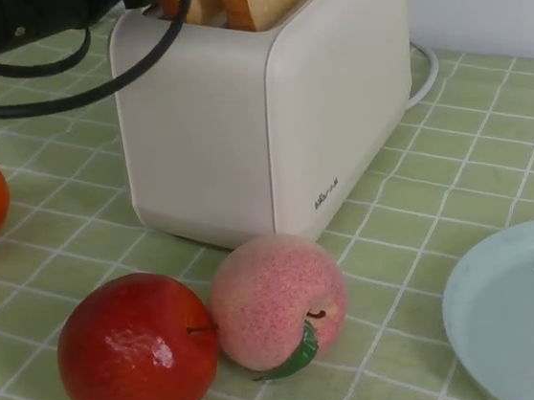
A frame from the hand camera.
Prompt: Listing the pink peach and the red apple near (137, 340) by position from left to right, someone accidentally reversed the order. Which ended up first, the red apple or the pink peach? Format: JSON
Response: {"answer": "the pink peach"}

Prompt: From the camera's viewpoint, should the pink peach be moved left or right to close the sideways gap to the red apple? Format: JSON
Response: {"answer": "left"}

